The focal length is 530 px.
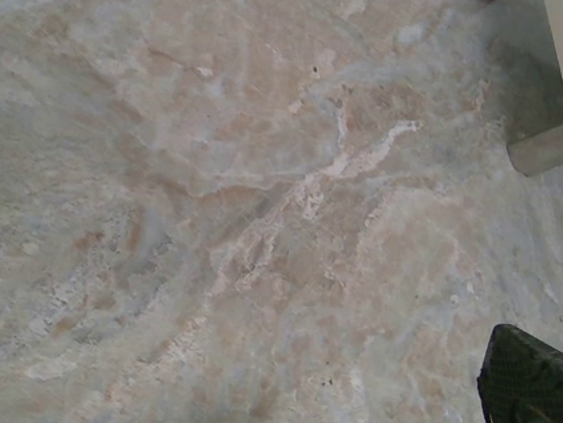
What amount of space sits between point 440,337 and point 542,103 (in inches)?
9.22

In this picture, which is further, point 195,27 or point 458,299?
point 458,299

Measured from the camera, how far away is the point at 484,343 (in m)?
0.31

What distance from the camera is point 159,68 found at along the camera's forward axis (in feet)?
0.80

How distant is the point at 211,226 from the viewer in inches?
9.24

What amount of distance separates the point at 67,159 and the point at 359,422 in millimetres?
173

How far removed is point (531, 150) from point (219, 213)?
0.24m

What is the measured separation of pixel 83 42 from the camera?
8.86 inches

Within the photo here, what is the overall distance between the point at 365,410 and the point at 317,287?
2.33 inches

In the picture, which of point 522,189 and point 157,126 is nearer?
point 157,126

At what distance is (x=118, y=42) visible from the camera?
23.5cm

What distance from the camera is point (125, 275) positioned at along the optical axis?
0.679 feet

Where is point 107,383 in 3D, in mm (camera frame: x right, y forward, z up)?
(-65, 192, -64)

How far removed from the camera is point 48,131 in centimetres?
20.5

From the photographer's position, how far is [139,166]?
0.734 ft

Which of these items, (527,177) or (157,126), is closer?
(157,126)

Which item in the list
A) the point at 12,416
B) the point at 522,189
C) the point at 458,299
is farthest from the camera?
the point at 522,189

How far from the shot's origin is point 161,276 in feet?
0.70

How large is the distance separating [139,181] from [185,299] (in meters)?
0.05

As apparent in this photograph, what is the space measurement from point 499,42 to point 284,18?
20.8 cm

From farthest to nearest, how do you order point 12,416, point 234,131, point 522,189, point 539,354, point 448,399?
point 522,189
point 448,399
point 234,131
point 12,416
point 539,354

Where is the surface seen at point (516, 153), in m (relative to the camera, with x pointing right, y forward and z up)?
(0.160, 0.375, 0.040)

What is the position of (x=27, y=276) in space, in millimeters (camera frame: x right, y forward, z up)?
(-94, 186, -24)
